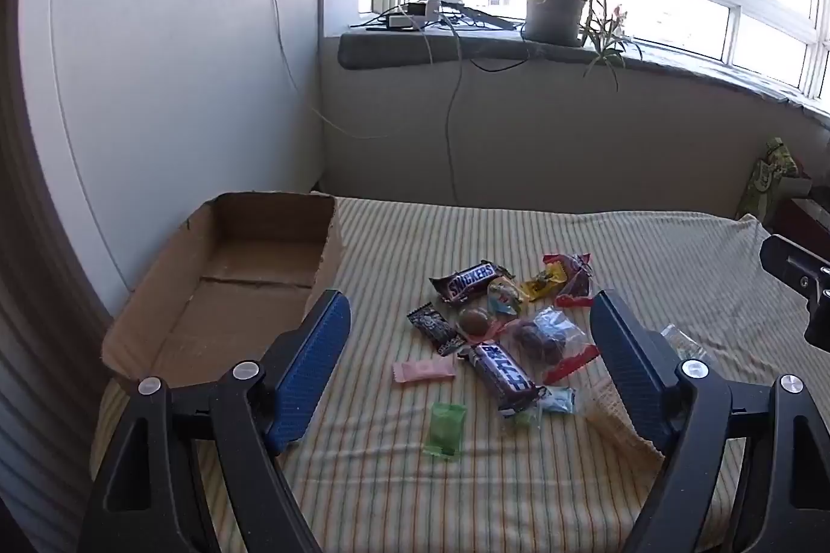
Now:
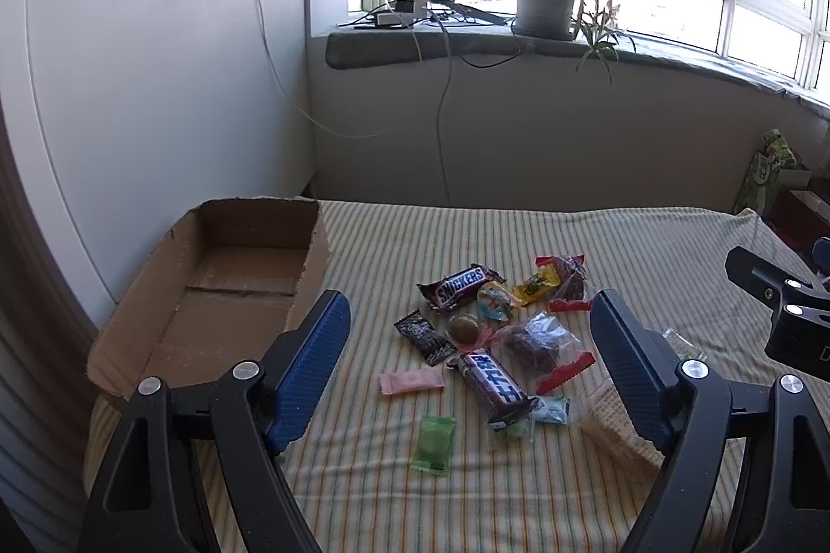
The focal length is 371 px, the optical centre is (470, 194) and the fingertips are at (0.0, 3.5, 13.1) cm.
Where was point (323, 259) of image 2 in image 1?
[337, 253]
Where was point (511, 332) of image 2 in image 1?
[520, 325]
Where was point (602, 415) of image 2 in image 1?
[606, 403]
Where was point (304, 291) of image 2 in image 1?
[320, 282]
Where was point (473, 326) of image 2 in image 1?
[483, 319]
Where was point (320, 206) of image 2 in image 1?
[335, 202]
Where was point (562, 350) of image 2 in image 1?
[568, 343]
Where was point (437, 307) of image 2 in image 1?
[449, 300]
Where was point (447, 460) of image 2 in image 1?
[458, 445]
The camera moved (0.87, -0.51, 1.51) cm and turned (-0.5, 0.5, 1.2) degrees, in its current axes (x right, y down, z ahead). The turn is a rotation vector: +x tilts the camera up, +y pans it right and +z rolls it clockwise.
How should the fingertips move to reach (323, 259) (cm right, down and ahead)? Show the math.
In image 1: (337, 253)
Lens distortion: too large to triangulate
Depth: about 35.1 cm
Right of the camera: about -14.8 cm
Down from the camera: about 6.6 cm
Offset = (right, down, depth) - fingertips = (-14.8, 6.6, 35.1) - (0.0, 3.5, 13.1) = (-14.8, 3.1, 22.0) cm
Between the fingers? no
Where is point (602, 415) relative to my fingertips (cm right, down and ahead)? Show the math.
In image 1: (606, 403)
Lens distortion: too large to triangulate
Depth: about 20.3 cm
Right of the camera: about 8.8 cm
Down from the camera: about 14.6 cm
Offset = (right, down, depth) - fingertips = (8.8, 14.6, 20.3) - (0.0, 3.5, 13.1) = (8.8, 11.1, 7.2) cm
Between the fingers? no
